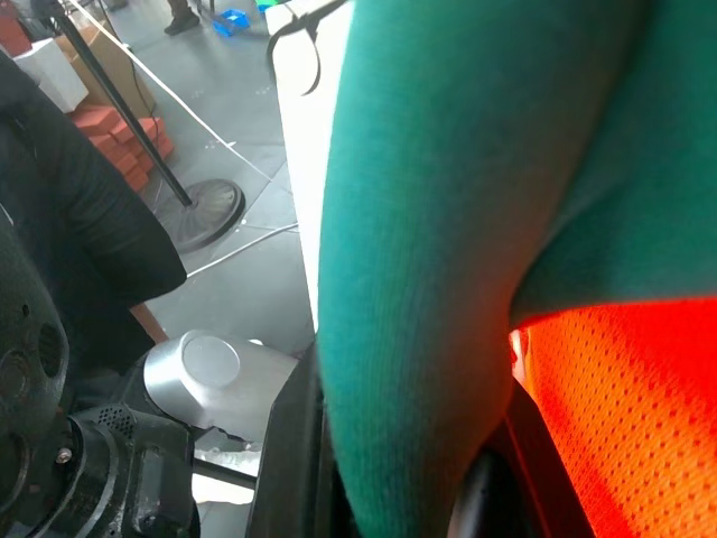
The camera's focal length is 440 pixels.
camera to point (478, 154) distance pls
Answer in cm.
It's 5.0 centimetres away.

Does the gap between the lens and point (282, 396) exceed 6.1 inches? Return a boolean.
False

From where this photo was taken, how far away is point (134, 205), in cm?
Approximately 69.2 centimetres.

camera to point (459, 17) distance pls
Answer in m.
Approximately 0.046 metres.

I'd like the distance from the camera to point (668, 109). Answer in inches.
Estimated at 2.1 inches.

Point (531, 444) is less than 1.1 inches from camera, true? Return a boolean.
False

